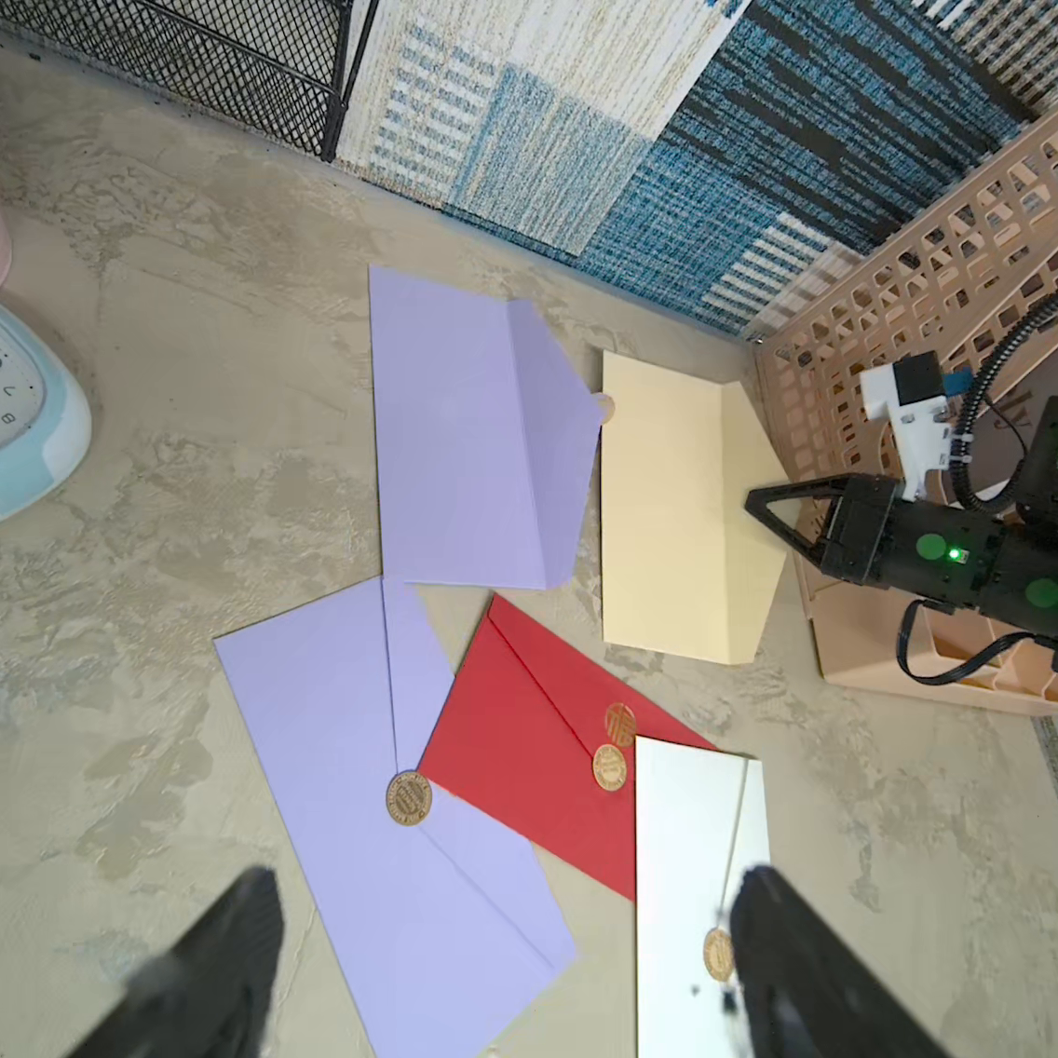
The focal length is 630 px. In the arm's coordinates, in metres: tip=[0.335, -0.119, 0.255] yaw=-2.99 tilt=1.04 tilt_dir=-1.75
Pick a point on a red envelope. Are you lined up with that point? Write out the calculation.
Red envelope: at (518, 739)
Spot straight below the gripper: (267, 895)
Error right in the picture ≈ 0.124 m
Error up in the picture ≈ 0.074 m
Picture right, in the arm's axes = (cos(yaw), sin(yaw)) = (cos(-2.99), sin(-2.99)) = (-0.989, -0.151)
Picture up, in the arm's axes = (-sin(yaw), cos(yaw)) = (0.151, -0.989)
Move = error right × picture right + error up × picture up = 0.124 × (-0.989, -0.151) + 0.074 × (0.151, -0.989) = (-0.111, -0.092) m
Target = tip + move = (0.335, -0.119) + (-0.111, -0.092) = (0.224, -0.211) m
Length of the move = √((-0.111)² + (-0.092)²) = 0.144 m
Lined up (within 0.02 m)? 0.144 ≥ 0.02, so no
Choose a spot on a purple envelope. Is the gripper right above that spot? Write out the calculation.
Purple envelope: at (486, 413)
Spot straight below the gripper: (267, 895)
Error right in the picture ≈ 0.095 m
Error up in the picture ≈ 0.277 m
Picture right, in the arm's axes = (cos(yaw), sin(yaw)) = (cos(-2.99), sin(-2.99)) = (-0.989, -0.151)
Picture up, in the arm's axes = (-sin(yaw), cos(yaw)) = (0.151, -0.989)
Move = error right × picture right + error up × picture up = 0.095 × (-0.989, -0.151) + 0.277 × (0.151, -0.989) = (-0.052, -0.288) m
Target = tip + move = (0.335, -0.119) + (-0.052, -0.288) = (0.283, -0.407) m
Length of the move = √((-0.052)² + (-0.288)²) = 0.293 m
Lined up (within 0.02 m)? 0.293 ≥ 0.02, so no
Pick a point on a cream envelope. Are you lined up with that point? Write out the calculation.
Cream envelope: at (691, 561)
Spot straight below the gripper: (267, 895)
Error right in the picture ≈ 0.272 m
Error up in the picture ≈ 0.210 m
Picture right, in the arm's axes = (cos(yaw), sin(yaw)) = (cos(-2.99), sin(-2.99)) = (-0.989, -0.151)
Picture up, in the arm's axes = (-sin(yaw), cos(yaw)) = (0.151, -0.989)
Move = error right × picture right + error up × picture up = 0.272 × (-0.989, -0.151) + 0.210 × (0.151, -0.989) = (-0.237, -0.249) m
Target = tip + move = (0.335, -0.119) + (-0.237, -0.249) = (0.098, -0.368) m
Length of the move = √((-0.237)² + (-0.249)²) = 0.344 m
Lined up (within 0.02 m)? 0.344 ≥ 0.02, so no
